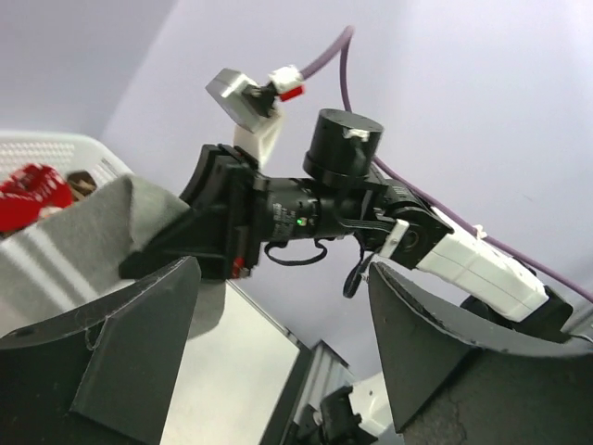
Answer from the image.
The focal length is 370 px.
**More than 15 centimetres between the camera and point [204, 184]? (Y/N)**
Y

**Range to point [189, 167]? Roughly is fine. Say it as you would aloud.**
eighty-six centimetres

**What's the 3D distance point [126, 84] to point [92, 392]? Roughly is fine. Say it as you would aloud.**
ninety-one centimetres

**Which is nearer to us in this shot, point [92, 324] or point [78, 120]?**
point [92, 324]

